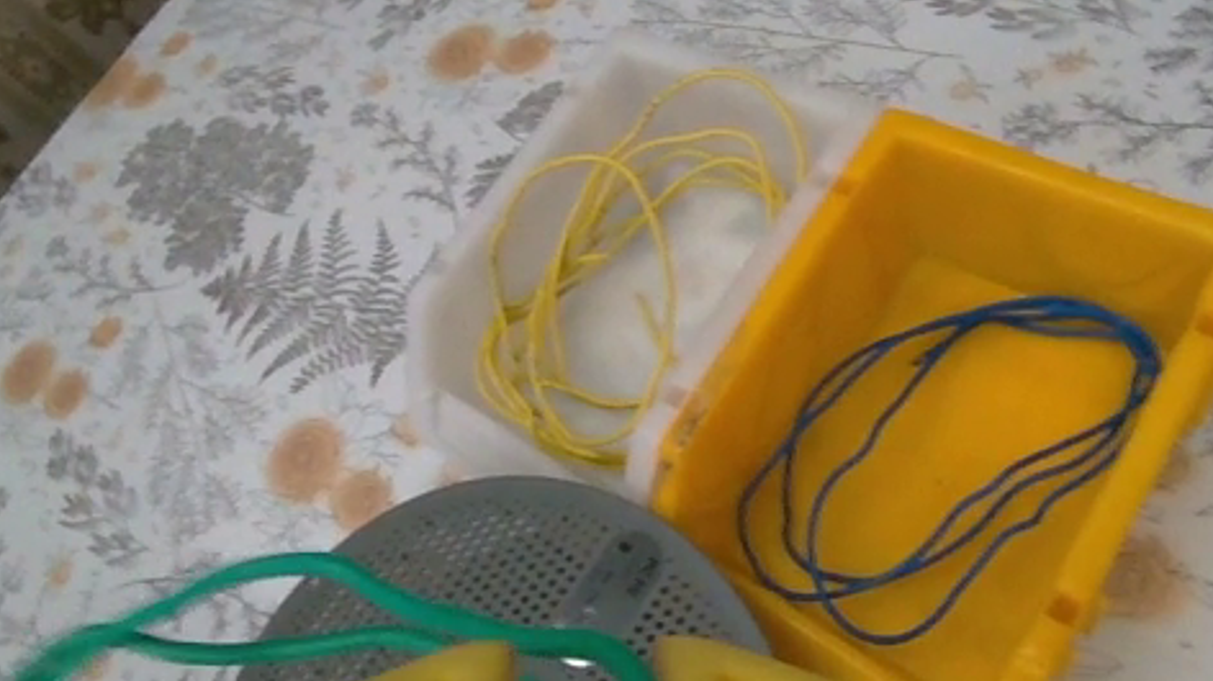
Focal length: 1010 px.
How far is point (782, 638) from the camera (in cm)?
30.7
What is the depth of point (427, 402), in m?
0.395
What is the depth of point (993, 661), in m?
0.310
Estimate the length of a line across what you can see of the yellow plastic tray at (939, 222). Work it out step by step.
Actual size ≈ 12.1 cm
Edge pixels: (755, 298), (1140, 504)
Size in pixels = √((1140 - 755)² + (504 - 298)²) = 437 px
